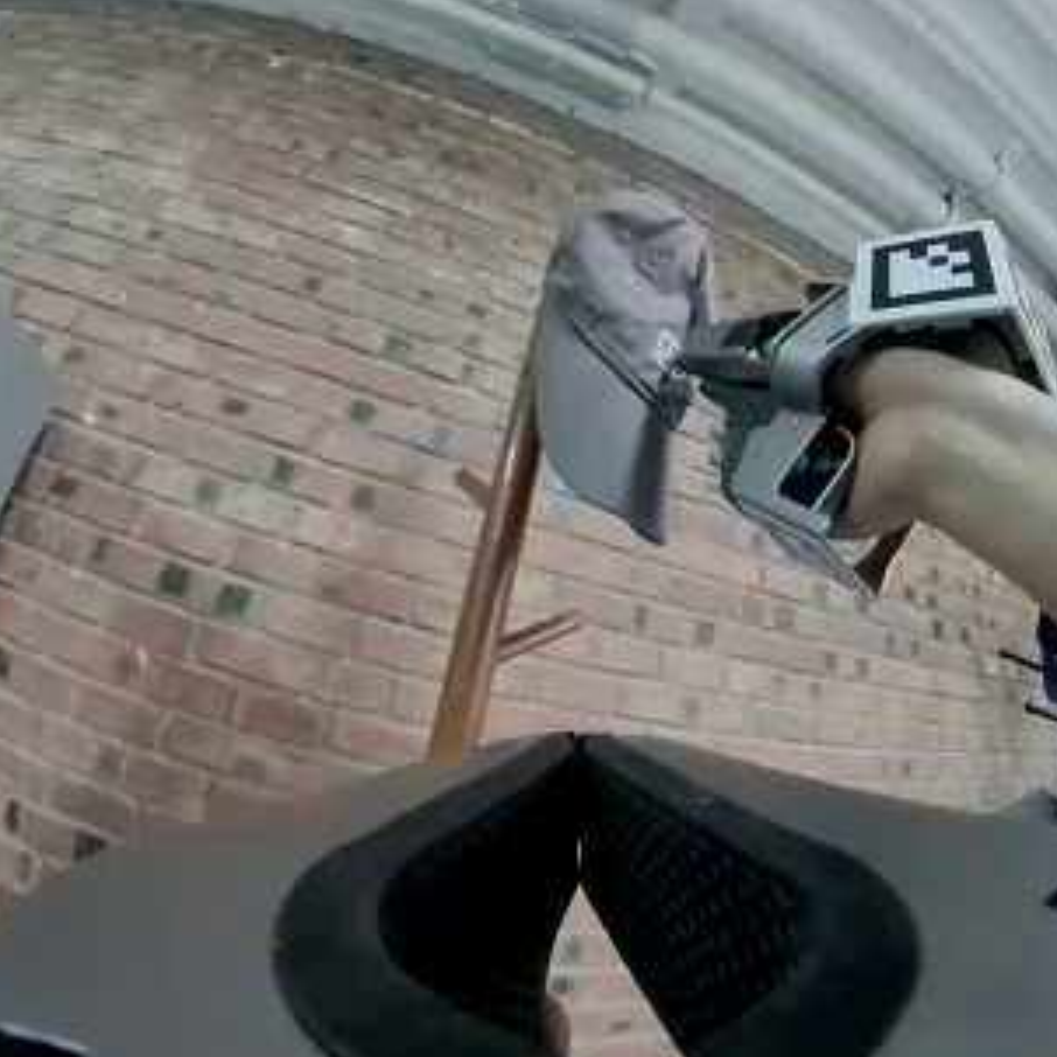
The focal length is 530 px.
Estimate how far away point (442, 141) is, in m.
0.96
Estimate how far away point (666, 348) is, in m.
0.31
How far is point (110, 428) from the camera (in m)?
0.58
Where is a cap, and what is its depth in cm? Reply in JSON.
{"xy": [631, 271], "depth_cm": 32.2}
